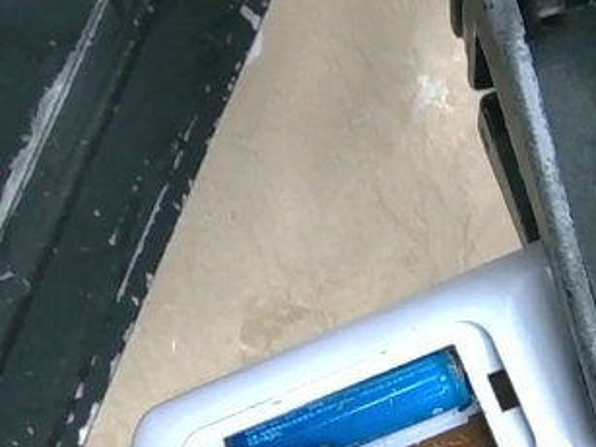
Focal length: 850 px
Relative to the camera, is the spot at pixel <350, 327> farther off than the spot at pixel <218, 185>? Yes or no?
no

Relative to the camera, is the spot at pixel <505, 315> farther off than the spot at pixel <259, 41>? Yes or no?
no

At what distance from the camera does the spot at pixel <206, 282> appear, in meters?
0.314 metres

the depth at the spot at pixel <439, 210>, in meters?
0.322 metres

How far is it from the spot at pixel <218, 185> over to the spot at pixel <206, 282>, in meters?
0.037 metres

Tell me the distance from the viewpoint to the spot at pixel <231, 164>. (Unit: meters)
0.324 metres

